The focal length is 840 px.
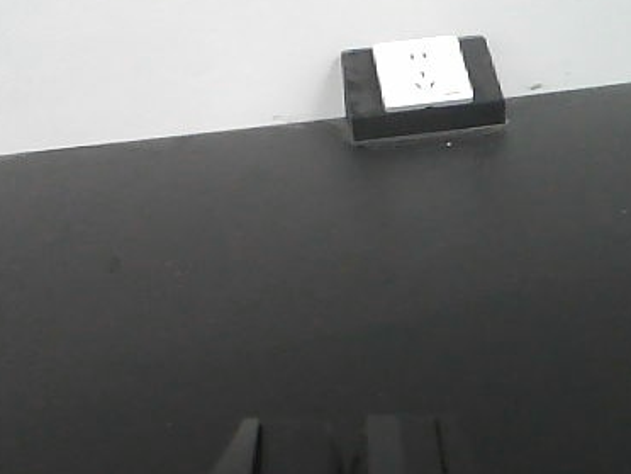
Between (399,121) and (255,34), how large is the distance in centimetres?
17.3

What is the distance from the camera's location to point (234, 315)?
51.3cm

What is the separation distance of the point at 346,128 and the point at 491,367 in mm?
448

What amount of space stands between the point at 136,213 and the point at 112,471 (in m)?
0.33

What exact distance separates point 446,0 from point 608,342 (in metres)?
0.49

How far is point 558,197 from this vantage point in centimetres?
62.5

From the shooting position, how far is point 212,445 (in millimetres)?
397

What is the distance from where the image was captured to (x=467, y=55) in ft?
2.71

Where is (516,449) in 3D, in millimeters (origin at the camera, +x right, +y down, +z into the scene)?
(90, 95, 369)

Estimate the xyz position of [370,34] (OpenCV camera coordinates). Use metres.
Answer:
(0.055, -0.203, 0.846)

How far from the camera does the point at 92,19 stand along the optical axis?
82.0 centimetres

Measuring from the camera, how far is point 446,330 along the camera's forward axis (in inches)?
18.46

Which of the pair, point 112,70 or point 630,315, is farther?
point 112,70

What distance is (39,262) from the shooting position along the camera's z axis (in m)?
0.62

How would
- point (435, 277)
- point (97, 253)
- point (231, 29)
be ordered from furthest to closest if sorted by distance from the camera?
point (231, 29) > point (97, 253) > point (435, 277)

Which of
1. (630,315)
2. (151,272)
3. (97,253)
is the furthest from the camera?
(97,253)

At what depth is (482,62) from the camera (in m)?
0.82

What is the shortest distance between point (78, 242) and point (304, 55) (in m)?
0.32

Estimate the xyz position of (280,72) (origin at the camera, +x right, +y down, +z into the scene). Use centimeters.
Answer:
(-3.5, -16.7, 85.5)

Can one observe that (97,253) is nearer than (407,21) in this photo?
Yes

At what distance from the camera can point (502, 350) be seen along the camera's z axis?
0.44m

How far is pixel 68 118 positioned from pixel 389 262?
445 millimetres

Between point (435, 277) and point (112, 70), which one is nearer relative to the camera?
point (435, 277)
